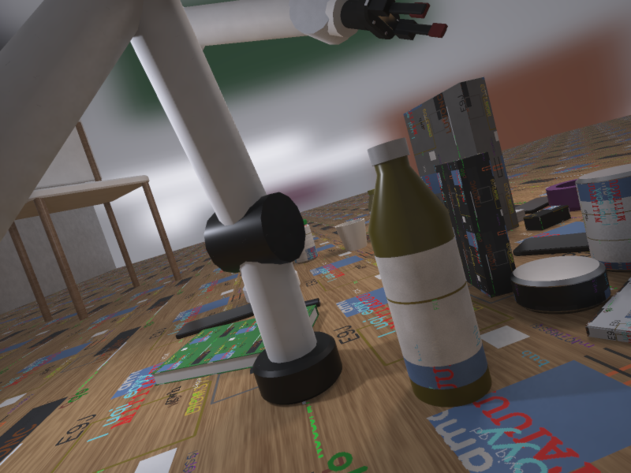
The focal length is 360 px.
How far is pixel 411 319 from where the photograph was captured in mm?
269

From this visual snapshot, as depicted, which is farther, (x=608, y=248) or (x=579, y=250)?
(x=579, y=250)

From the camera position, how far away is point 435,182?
0.839 meters

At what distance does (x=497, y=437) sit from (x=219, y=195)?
0.906 ft

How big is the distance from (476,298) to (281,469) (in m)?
0.309

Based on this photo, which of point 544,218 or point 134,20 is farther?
point 544,218

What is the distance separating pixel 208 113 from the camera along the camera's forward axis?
1.001 ft

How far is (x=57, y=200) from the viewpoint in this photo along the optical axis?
1.325m

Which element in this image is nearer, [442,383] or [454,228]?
[442,383]

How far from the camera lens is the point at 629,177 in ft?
1.230

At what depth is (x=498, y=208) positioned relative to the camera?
42.5cm

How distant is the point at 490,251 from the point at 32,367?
36.41 inches

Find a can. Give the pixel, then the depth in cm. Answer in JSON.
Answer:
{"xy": [561, 284], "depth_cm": 34.5}

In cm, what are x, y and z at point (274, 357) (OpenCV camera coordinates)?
(-4.0, 11.8, 35.3)

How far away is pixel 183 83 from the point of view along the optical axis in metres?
0.296

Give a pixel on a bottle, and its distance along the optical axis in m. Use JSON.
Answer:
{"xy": [425, 284], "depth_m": 0.258}

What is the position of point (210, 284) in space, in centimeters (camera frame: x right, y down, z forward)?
(-34.4, 15.6, 118.3)

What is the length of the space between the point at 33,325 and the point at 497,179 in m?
1.749

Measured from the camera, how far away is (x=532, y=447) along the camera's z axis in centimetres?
21.6

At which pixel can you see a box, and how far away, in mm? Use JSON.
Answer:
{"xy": [546, 217], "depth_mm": 661}
